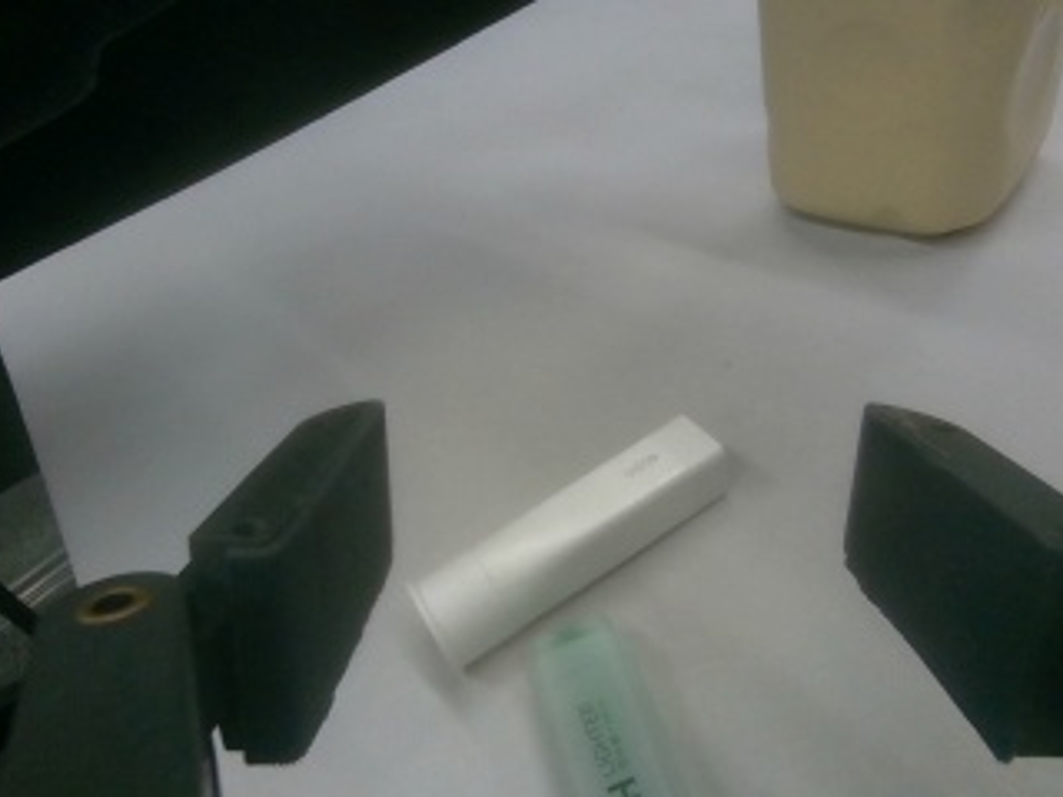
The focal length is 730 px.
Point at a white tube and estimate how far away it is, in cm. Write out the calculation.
Position in the image: (573, 532)
Edges: (430, 634), (717, 441)
Size in the image = sqrt((717 - 430)^2 + (634 - 441)^2) = 346 px
True size ≈ 8.8 cm
Distance = focal length * true size / size in the image = 730 * 8.8 / 346 = 18.6 cm
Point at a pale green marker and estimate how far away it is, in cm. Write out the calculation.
Position in the image: (616, 732)
Edges: (547, 745), (648, 701)
Size in the image = sqrt((648 - 547)^2 + (745 - 701)^2) = 110 px
True size ≈ 2.4 cm
Distance = focal length * true size / size in the image = 730 * 2.4 / 110 = 15.9 cm
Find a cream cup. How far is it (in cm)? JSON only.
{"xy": [915, 104], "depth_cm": 22.5}
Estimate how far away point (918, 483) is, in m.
0.085
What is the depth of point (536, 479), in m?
0.226
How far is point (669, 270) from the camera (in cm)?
28.8
